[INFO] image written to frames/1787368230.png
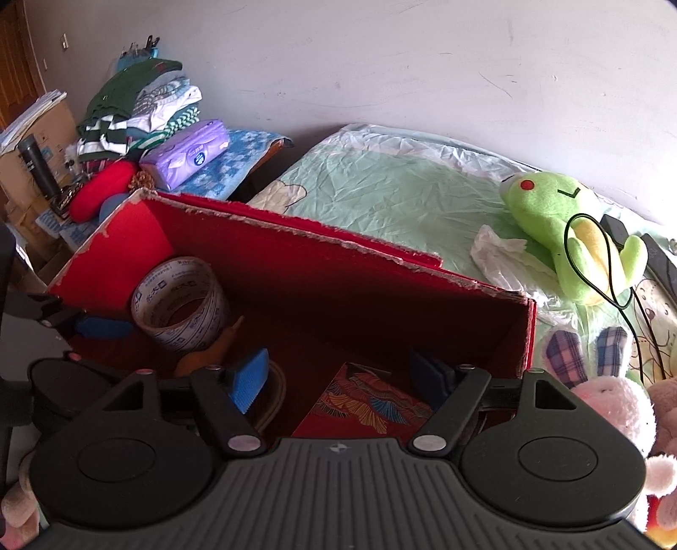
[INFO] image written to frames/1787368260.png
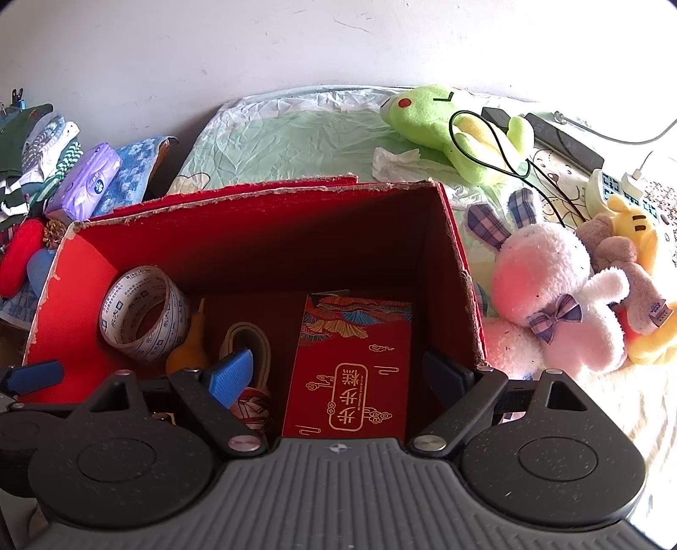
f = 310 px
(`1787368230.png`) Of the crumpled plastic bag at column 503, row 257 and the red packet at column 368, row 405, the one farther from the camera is the crumpled plastic bag.
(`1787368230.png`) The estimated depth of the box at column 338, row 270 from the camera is 7.5 inches.
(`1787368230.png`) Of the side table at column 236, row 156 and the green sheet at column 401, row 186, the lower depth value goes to the green sheet.
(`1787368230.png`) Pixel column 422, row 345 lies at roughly 8.2 inches from the camera.
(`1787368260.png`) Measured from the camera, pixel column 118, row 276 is 10.7 inches away.
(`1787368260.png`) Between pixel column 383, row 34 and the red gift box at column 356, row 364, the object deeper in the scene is pixel column 383, row 34.
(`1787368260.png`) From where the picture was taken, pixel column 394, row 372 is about 8.6 inches away.
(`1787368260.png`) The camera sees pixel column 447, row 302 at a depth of 7.1 inches.
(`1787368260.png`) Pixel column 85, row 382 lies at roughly 8.0 inches from the camera.
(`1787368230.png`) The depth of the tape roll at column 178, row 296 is 12.0 inches.
